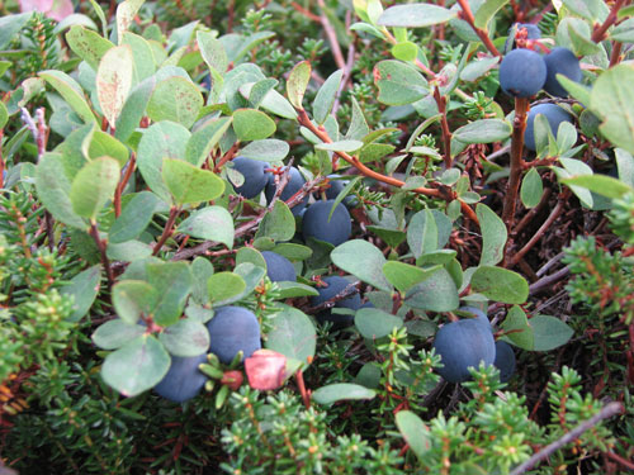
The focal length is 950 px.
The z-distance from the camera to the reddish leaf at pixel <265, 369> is 14 centimetres.
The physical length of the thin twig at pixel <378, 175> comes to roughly 4 centimetres.
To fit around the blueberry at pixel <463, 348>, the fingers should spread 1 centimetre.
